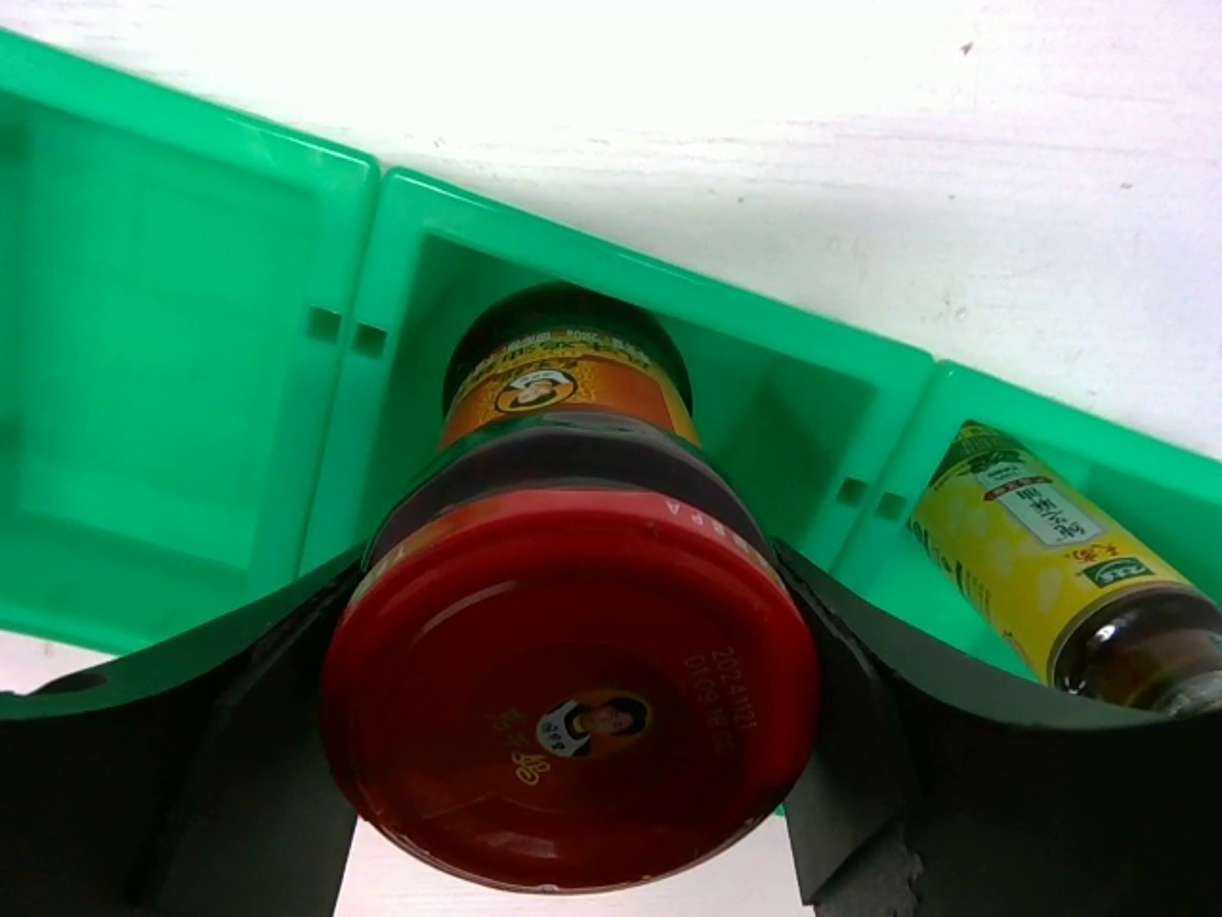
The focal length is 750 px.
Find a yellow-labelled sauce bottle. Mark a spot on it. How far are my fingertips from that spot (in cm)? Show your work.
Where the fingertips would meet: at (580, 553), depth ≈ 14.9 cm
Yellow-labelled sauce bottle: at (1096, 612), depth ≈ 15.4 cm
Forward = object depth - fingertip depth = 15.4 - 14.9 = 0.5 cm
Right of the fingertips ≈ 10.7 cm
Down from the fingertips ≈ 1.3 cm
Total distance = √(forward² + right² + down²) = √(0.5² + 10.7² + 1.3²) = 10.8 cm
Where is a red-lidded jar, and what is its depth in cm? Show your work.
Position in the image: (569, 677)
Edges: (387, 521), (815, 710)
Size in pixels = √((815 - 387)² + (710 - 521)²) = 468 px
True size ≈ 6.2 cm
Depth = focal length · true size / size in pixels = 750 · 6.2 / 468 = 9.9 cm
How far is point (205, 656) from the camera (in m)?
0.084
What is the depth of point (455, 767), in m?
0.095
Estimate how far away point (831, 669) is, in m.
0.097
